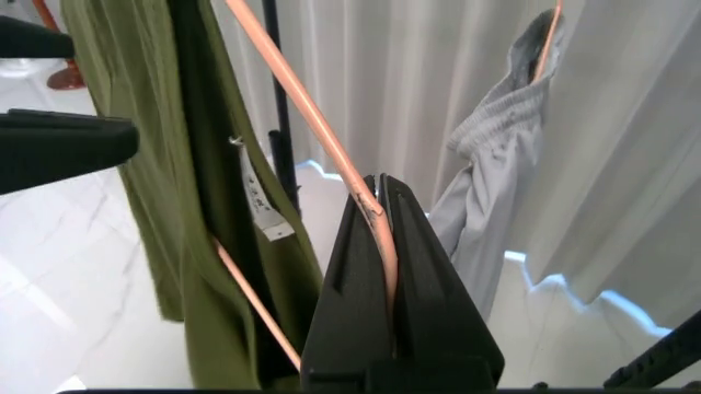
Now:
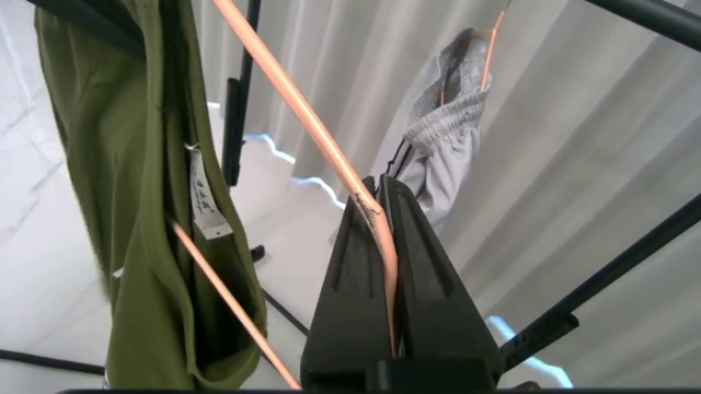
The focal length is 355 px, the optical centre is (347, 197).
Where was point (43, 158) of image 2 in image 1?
[125, 241]
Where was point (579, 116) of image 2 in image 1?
[663, 52]
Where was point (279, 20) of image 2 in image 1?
[296, 47]
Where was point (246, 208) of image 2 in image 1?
[314, 239]
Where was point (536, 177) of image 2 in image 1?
[622, 134]
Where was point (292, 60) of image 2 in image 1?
[319, 82]
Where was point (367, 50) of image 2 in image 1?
[392, 51]
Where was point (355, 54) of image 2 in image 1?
[381, 58]
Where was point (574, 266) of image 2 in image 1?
[697, 221]
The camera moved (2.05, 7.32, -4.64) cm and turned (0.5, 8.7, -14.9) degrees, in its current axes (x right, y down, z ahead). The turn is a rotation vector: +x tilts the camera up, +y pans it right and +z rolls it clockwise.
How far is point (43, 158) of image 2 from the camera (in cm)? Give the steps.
Same point in image 1: (125, 241)
Lens distortion: small
Corrected for the turn = (125, 241) rotated by (-0.5, -8.7, 14.9) degrees = (37, 176)
Parallax in y = 176 - 158 = 18 px
Pixels from centre = 176 - 197 = -21 px
Depth = (focal length * move down - pixels from centre * move ahead) / parallax = (355 * 7.32 - (-21) * (-4.64)) / 18 = (2598.6 - 97.44) / 18 = 2501.16 / 18 = 139.0 cm
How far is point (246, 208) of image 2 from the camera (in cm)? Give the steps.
Same point in image 1: (314, 239)
Lens distortion: small
Corrected for the turn = (314, 239) rotated by (-0.5, -8.7, 14.9) degrees = (248, 226)
Parallax in y = 226 - 208 = 18 px
Pixels from centre = 226 - 197 = 29 px
Depth = (focal length * move down - pixels from centre * move ahead) / parallax = (355 * 7.32 - 29 * (-4.64)) / 18 = (2598.6 - (-134.56)) / 18 = 2733.16 / 18 = 151.8 cm
